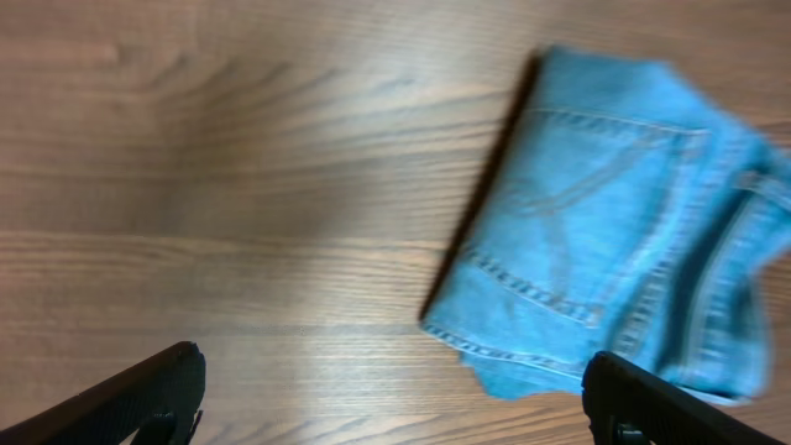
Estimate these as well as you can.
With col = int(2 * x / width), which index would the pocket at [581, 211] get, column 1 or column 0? Column 1.
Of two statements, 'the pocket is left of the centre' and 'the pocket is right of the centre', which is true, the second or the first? The second.
